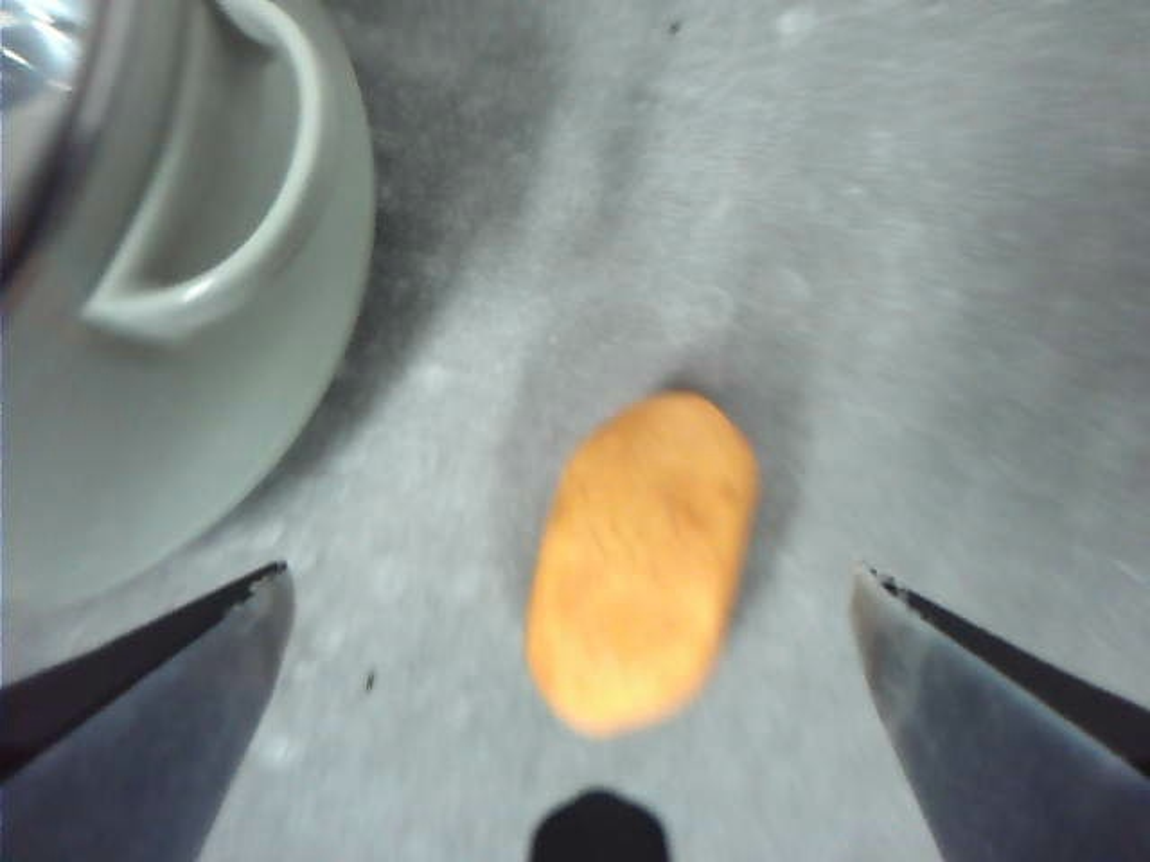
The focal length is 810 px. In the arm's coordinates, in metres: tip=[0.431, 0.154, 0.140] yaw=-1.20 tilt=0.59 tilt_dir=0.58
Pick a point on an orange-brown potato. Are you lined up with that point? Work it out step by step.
Orange-brown potato: at (649, 525)
Where the gripper would land: (623, 590)
Error right in the picture ≈ 0.006 m
Error up in the picture ≈ 0.016 m
Picture right, in the arm's axes = (cos(yaw), sin(yaw)) = (cos(-1.20), sin(-1.20)) = (0.362, -0.932)
Picture up, in the arm's axes = (-sin(yaw), cos(yaw)) = (0.932, 0.362)
Move = error right × picture right + error up × picture up = 0.006 × (0.362, -0.932) + 0.016 × (0.932, 0.362) = (0.017, 0.000) m
New position = tip + move = (0.431, 0.154) + (0.017, 0.000) = (0.448, 0.154) m
Distance to move = √(0.017² + 0.000²) = 0.017 m
Lined up (within 0.02 m)? 0.017 < 0.02, so yes
